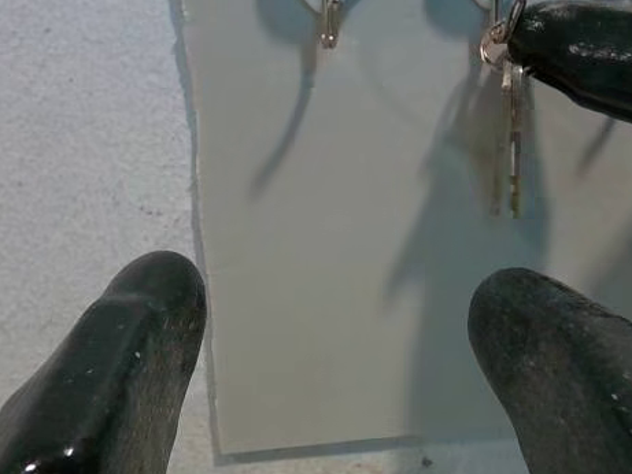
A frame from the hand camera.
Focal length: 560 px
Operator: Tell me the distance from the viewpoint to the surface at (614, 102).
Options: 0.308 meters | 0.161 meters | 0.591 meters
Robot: 0.161 meters
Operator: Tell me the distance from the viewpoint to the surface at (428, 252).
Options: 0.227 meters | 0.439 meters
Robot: 0.227 meters
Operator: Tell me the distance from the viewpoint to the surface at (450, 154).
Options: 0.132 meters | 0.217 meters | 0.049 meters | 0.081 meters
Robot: 0.217 meters
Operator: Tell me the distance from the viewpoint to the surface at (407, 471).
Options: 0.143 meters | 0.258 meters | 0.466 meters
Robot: 0.258 meters
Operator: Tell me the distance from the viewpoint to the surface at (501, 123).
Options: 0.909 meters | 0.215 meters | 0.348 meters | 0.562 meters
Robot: 0.215 meters
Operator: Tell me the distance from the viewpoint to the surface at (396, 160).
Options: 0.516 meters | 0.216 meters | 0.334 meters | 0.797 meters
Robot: 0.216 meters
